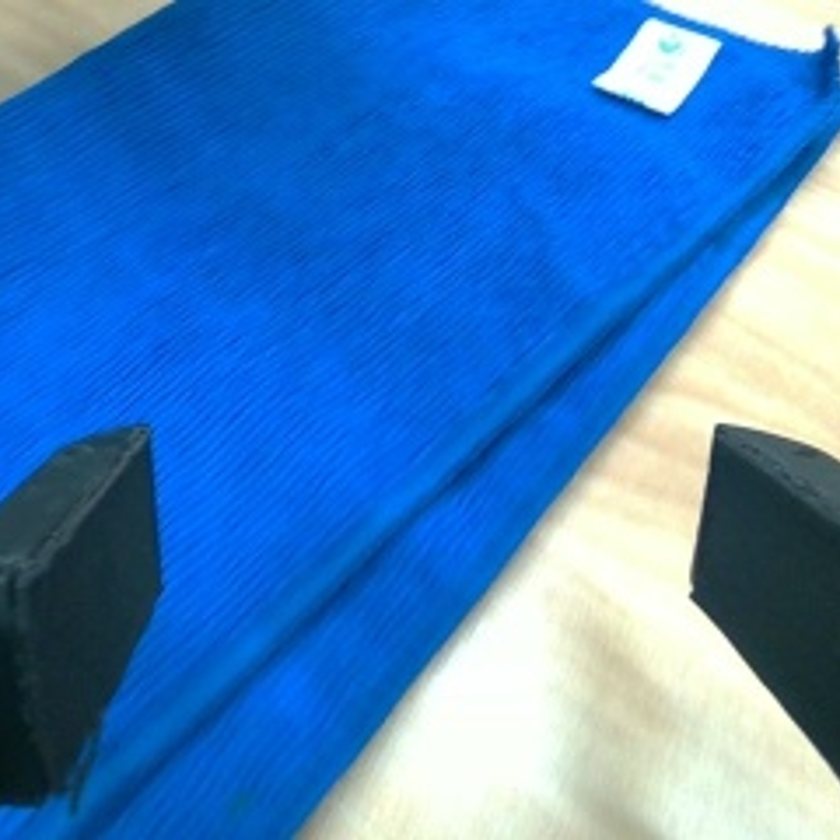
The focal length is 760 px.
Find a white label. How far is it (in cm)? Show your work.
Position in the image: (656, 75)
Edges: (627, 49), (695, 83)
Size in the image = √((695 - 627)² + (83 - 49)²) = 76 px
Physical size ≈ 2.0 cm
Distance = focal length × physical size / size in the image = 760 × 2.0 / 76 = 20.0 cm
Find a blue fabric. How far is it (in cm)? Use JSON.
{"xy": [316, 239], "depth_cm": 16.7}
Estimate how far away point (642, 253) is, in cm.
16.1
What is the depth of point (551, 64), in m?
0.195
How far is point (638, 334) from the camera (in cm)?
15.3
